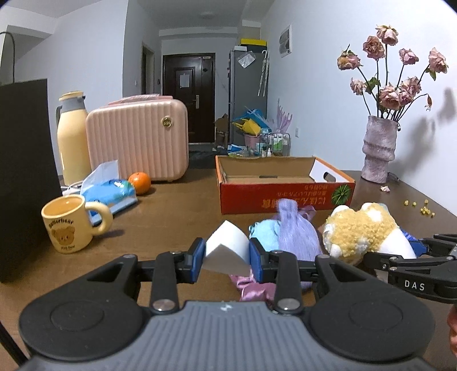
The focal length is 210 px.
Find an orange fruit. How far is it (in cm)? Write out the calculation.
Position in the image: (140, 181)
Endpoints: (134, 172), (147, 192)
Span in the image = sqrt((147 - 134)**2 + (192 - 172)**2) = 24 px
Actual span ~ 6.1 cm
Depth = focal length * actual span / span in the image = 210 * 6.1 / 24 = 53.4 cm
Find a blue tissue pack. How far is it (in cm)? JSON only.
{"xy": [116, 193], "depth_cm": 42.3}
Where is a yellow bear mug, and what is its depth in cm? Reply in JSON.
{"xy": [70, 229], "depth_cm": 28.5}
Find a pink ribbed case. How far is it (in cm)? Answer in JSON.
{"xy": [127, 130], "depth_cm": 52.0}
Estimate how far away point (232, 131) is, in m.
3.041
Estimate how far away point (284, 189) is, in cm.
43.0
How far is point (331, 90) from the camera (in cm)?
125.0
